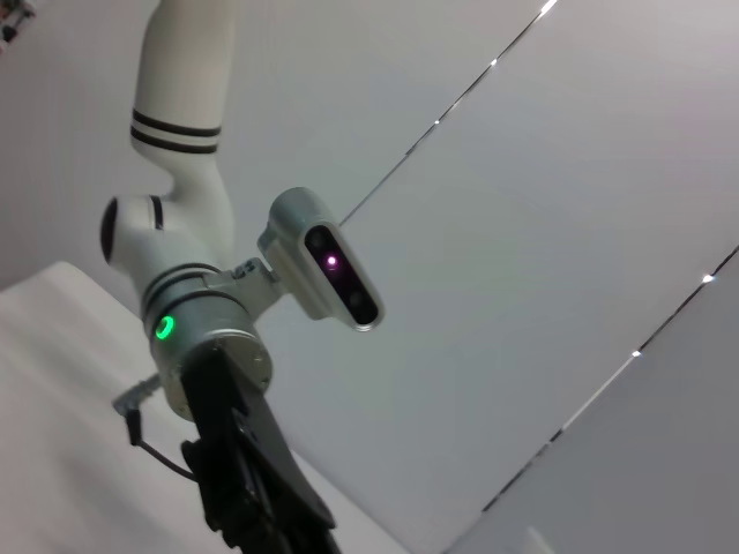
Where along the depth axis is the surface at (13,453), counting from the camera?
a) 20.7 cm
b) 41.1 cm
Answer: b)
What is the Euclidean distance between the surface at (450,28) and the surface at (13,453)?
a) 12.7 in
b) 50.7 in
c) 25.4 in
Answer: c)
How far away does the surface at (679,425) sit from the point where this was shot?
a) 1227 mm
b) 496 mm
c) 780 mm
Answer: c)
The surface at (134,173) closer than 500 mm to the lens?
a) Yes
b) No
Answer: b)
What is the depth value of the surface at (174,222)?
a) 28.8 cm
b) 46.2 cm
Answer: b)
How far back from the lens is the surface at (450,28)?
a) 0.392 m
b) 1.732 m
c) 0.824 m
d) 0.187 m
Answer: c)
